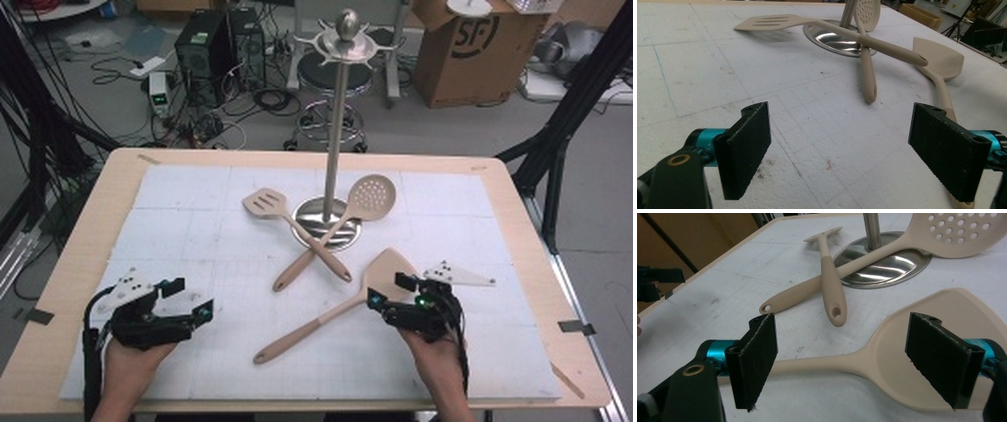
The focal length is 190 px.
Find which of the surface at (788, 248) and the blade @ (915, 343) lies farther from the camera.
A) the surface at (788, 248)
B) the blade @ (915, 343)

A) the surface at (788, 248)

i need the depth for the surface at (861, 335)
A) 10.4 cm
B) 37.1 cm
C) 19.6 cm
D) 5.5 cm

C) 19.6 cm

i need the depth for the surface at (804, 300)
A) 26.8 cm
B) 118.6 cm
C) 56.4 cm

A) 26.8 cm

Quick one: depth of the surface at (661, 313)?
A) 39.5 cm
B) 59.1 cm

A) 39.5 cm

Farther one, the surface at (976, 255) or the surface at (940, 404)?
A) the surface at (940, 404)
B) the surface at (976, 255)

B) the surface at (976, 255)

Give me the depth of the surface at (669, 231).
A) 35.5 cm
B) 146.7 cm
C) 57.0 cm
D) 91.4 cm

B) 146.7 cm

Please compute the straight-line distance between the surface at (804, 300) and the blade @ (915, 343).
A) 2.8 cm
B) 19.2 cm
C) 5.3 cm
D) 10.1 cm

B) 19.2 cm

